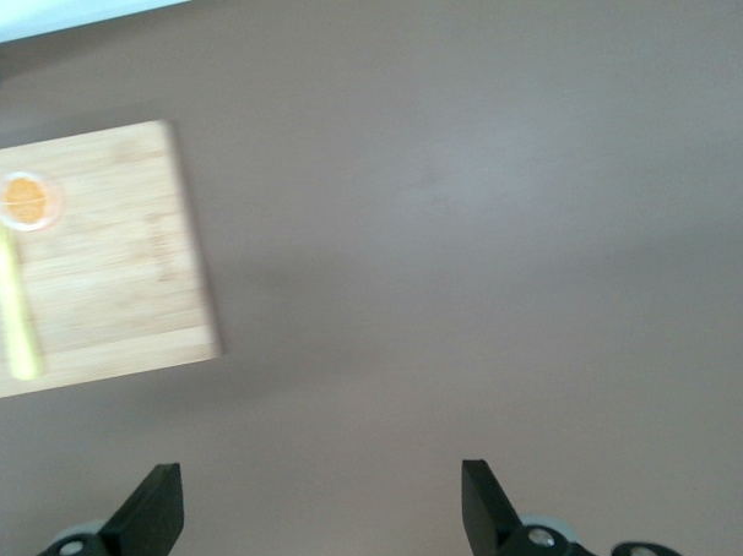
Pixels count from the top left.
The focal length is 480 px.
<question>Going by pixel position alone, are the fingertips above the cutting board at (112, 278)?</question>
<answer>No</answer>
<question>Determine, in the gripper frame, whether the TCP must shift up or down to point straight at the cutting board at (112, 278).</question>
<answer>Up</answer>
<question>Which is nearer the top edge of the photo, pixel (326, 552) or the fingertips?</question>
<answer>The fingertips</answer>
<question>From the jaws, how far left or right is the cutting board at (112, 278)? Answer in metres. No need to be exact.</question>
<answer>0.22 metres to the left</answer>
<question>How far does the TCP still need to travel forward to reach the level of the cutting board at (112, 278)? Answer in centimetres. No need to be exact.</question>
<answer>Approximately 31 centimetres</answer>
